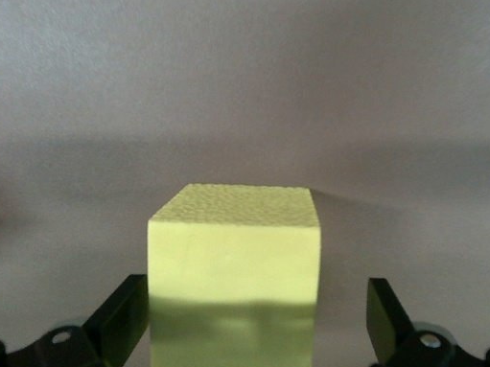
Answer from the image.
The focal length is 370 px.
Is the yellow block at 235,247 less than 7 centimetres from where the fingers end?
Yes

